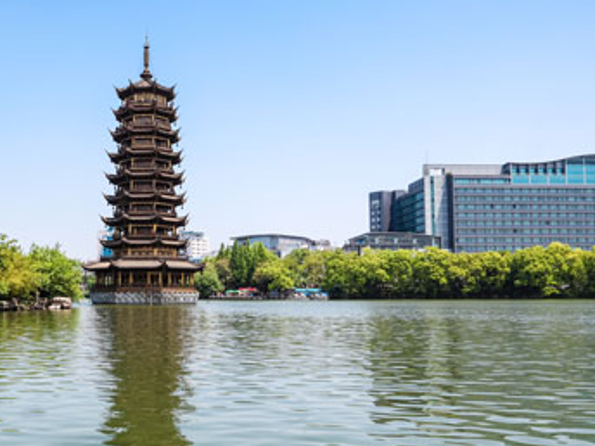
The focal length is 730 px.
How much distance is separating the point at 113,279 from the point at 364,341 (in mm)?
48275

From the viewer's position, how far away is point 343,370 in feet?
50.1

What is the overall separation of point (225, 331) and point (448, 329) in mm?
8666

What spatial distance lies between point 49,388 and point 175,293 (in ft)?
184

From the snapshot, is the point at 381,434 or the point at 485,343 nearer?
the point at 381,434

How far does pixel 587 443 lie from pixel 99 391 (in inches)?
274

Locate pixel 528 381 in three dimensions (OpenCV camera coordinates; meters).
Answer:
(4.08, 2.84, 14.14)

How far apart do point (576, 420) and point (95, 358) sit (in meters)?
10.5

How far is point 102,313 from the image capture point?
146 feet

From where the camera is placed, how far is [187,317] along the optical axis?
134 feet

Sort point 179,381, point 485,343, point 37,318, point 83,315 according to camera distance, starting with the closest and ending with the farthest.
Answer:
point 179,381, point 485,343, point 37,318, point 83,315

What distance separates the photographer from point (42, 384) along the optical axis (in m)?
12.2

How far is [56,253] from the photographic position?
51.2 metres

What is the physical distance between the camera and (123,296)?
65.5m

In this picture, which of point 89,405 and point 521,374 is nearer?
point 89,405

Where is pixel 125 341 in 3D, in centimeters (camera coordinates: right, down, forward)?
(-536, 370, 2230)

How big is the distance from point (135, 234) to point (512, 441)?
205 feet

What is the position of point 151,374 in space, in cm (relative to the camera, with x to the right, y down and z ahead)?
(-288, 298, 1417)

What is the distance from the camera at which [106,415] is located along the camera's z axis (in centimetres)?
958

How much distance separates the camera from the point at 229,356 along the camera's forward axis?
17.8m

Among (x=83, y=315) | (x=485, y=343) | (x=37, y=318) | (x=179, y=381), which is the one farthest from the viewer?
(x=83, y=315)

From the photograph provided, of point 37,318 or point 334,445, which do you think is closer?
point 334,445

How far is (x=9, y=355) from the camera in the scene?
16783mm
